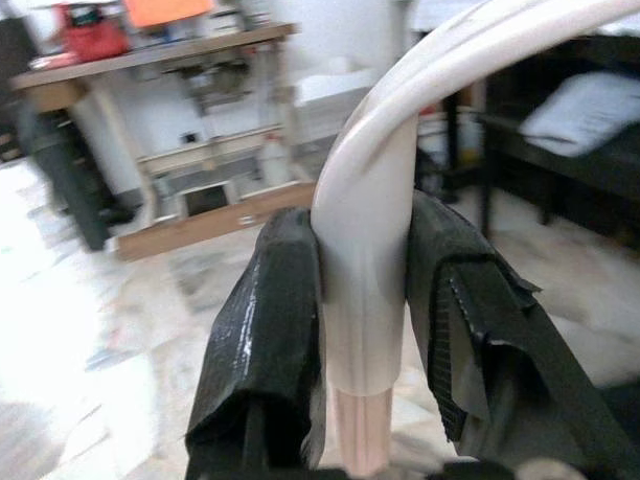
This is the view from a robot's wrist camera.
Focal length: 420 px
foreground pick, the surface at 361,339 vs the surface at 134,402: the surface at 361,339
how much farther the surface at 39,459 is than the surface at 427,90: 84 centimeters
the surface at 69,432 distance to camera: 95 centimeters
